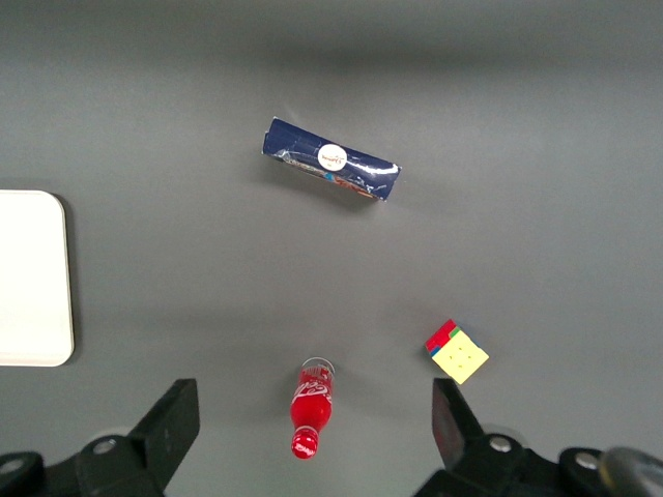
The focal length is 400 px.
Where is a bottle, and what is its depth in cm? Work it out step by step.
Position in the image: (312, 399)
Endpoints: (291, 403), (330, 413)
Span in pixels = sqrt((330 - 291)**2 + (413 - 403)**2) = 40 px
Actual span ~ 5.2 cm
Depth = focal length * actual span / span in pixels = 400 * 5.2 / 40 = 52.0 cm
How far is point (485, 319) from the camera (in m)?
0.599
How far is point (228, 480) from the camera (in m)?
0.632
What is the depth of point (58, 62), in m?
0.562
